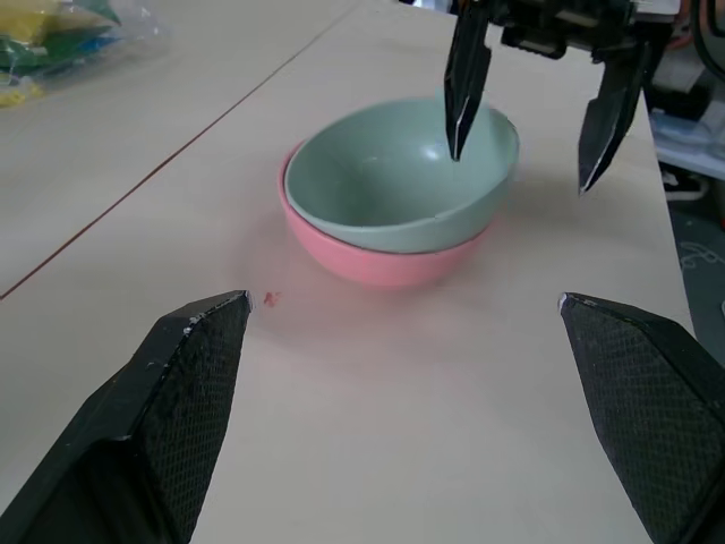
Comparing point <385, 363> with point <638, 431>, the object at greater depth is point <385, 363>.
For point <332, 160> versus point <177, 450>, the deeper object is point <332, 160>.
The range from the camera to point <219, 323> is 8.1 cm.
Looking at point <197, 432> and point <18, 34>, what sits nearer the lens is point <197, 432>.
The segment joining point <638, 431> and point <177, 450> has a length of 7.2 cm.
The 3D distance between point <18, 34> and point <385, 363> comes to 38.5 cm.
